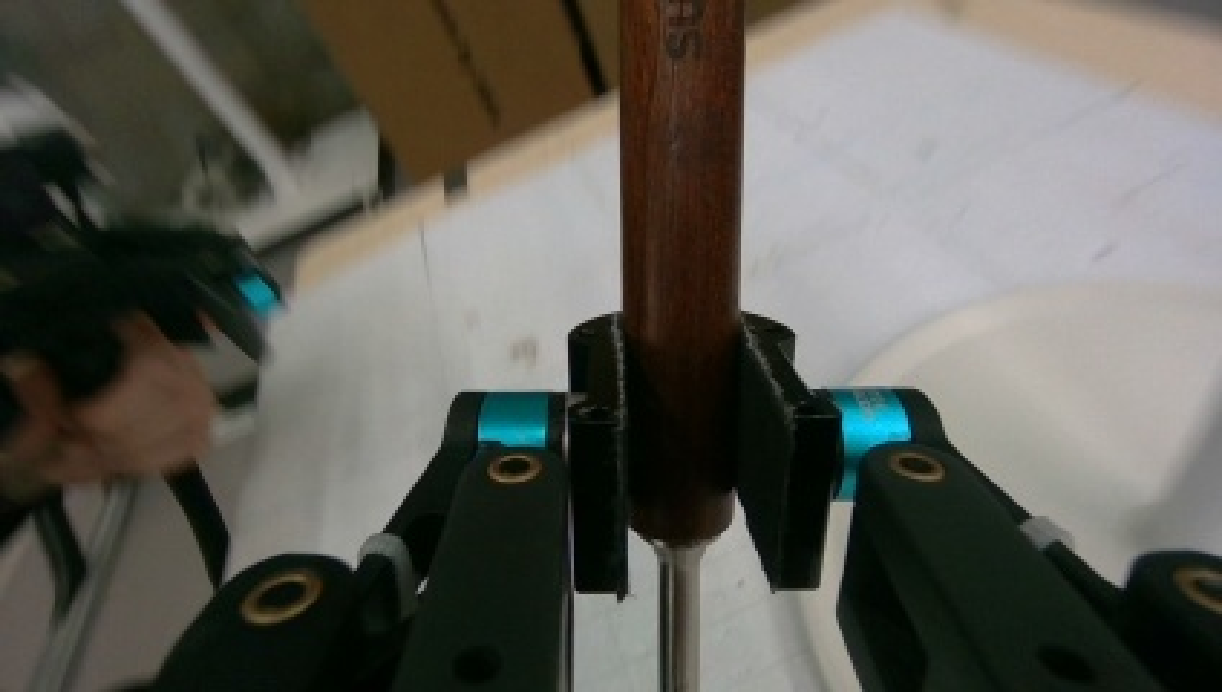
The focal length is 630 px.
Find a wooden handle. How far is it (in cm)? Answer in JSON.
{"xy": [681, 36], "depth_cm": 8.6}
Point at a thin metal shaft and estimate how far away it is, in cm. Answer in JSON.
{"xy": [675, 557], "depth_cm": 10.4}
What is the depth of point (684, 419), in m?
0.10
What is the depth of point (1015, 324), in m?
0.23
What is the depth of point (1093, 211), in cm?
27.2
